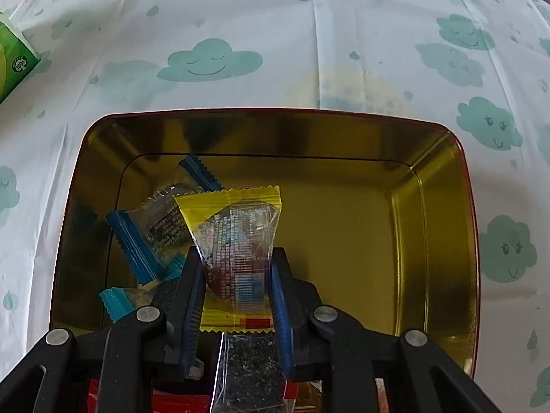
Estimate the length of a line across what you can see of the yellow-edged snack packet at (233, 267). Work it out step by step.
Actual size ≈ 4.7 cm
Opposite edges: (227, 190), (238, 312)
Apparent size = sqrt((238 - 227)^2 + (312 - 190)^2) = 122 px
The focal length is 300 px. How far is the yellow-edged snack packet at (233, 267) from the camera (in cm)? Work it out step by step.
Depth = focal length * actual size / apparent size = 300 * 4.7 / 122 = 11.6 cm
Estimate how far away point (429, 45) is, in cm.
19.2
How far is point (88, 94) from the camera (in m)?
0.201
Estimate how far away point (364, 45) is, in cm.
19.4
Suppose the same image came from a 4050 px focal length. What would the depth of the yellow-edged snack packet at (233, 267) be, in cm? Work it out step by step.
Depth = focal length * actual size / apparent size = 4050 * 4.7 / 122 = 156.0 cm
